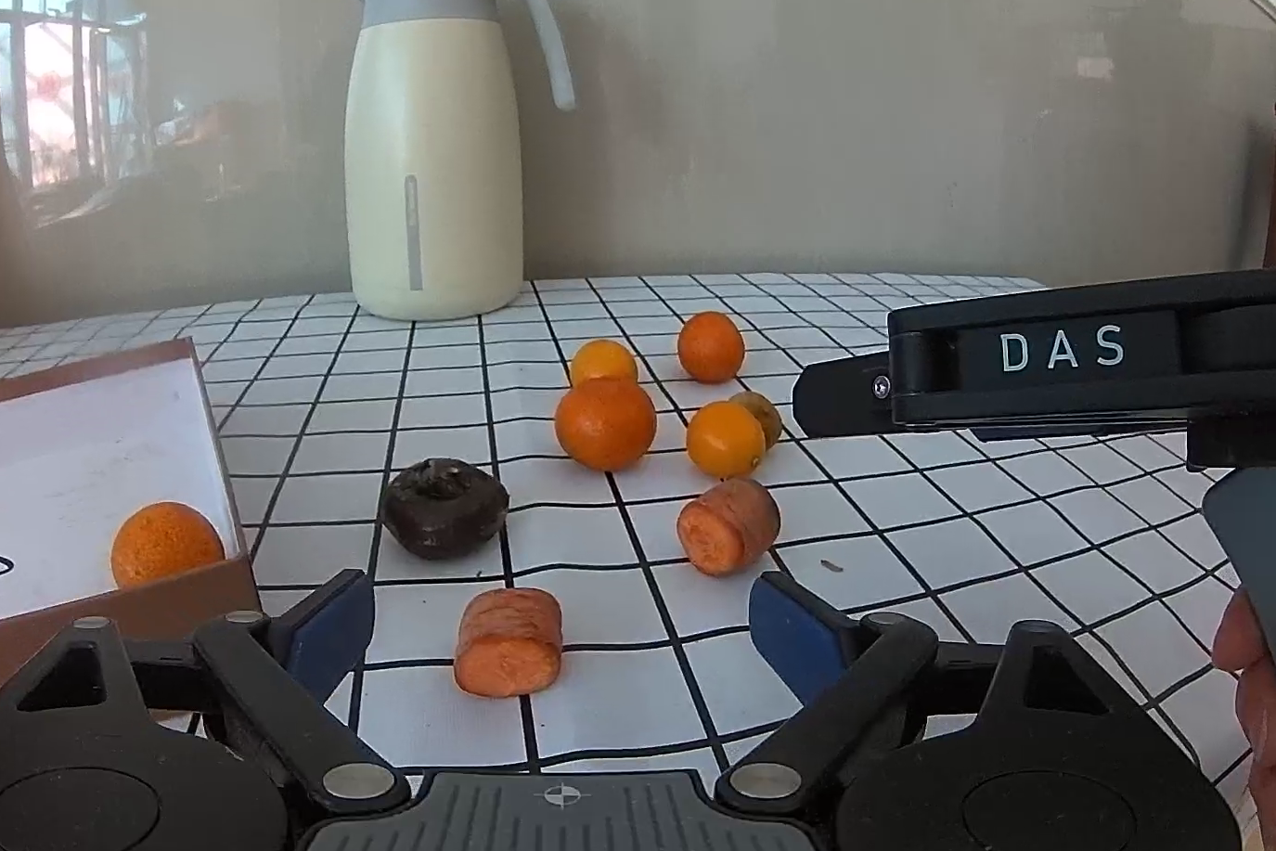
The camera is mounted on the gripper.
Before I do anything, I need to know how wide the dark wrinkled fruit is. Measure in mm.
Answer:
40 millimetres
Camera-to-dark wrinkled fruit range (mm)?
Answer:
225 millimetres
